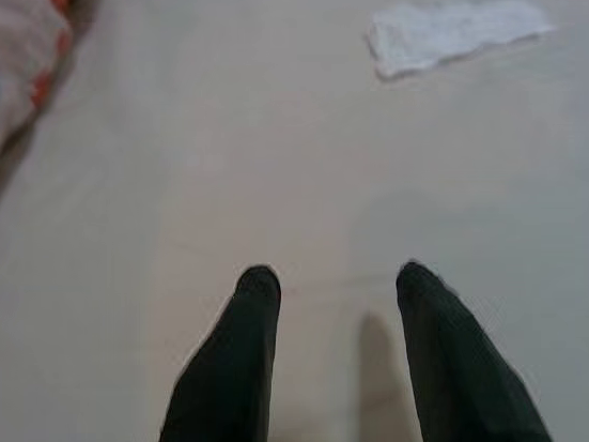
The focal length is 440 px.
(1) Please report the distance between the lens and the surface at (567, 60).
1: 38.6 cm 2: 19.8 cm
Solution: 2: 19.8 cm
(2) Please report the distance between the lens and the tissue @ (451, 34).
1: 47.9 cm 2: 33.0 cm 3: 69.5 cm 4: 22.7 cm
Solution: 4: 22.7 cm
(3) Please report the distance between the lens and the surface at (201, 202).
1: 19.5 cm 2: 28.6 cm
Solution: 1: 19.5 cm
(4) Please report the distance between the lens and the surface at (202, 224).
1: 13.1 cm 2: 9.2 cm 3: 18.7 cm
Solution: 3: 18.7 cm
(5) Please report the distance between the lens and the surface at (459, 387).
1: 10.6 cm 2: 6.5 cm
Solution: 2: 6.5 cm
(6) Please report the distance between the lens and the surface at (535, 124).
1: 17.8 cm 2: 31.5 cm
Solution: 1: 17.8 cm
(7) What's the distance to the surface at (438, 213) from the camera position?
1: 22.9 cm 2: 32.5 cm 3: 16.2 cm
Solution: 3: 16.2 cm
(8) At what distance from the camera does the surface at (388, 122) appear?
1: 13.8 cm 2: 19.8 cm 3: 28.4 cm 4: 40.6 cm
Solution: 2: 19.8 cm
